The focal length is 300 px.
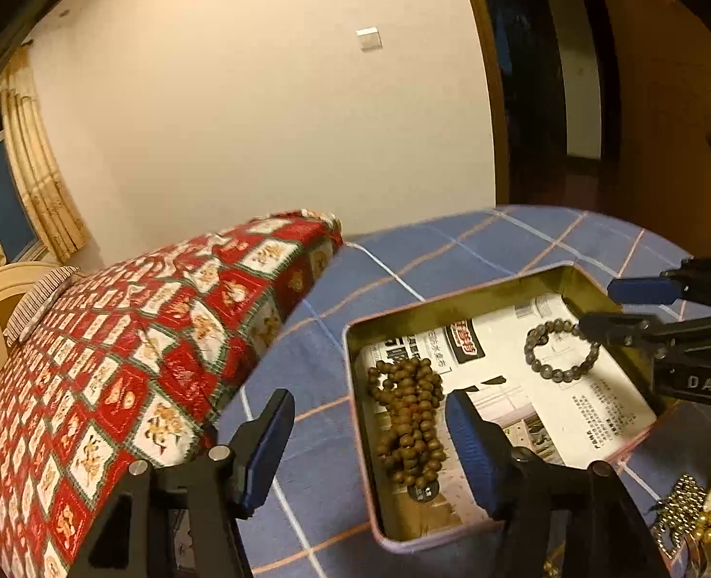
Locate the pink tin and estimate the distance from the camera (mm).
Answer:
(437, 538), 87 mm

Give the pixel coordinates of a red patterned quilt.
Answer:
(124,351)

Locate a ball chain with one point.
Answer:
[678,501]

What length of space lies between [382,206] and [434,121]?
492 millimetres

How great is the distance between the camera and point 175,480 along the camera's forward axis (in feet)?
0.191

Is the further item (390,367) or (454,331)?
(454,331)

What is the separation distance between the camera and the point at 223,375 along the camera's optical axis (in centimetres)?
28.2

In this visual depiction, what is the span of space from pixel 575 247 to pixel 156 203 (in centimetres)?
222.4

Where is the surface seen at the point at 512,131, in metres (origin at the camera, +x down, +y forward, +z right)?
(-1.563, 2.278, 1.476)

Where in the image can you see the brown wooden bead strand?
(409, 419)

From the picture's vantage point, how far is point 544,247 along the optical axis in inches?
11.50

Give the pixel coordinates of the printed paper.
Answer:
(582, 419)

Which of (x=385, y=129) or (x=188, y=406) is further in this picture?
(x=385, y=129)

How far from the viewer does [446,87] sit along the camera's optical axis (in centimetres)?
97.6

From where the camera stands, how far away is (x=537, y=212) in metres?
0.349

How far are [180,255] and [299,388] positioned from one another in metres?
0.539

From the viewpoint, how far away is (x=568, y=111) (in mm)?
1908

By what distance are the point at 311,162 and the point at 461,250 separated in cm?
120.9

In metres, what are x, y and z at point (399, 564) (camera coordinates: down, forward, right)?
(0.147, 0.106, 0.022)

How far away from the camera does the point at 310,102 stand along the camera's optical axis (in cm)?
113.9

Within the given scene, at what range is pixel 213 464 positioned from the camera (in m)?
0.065
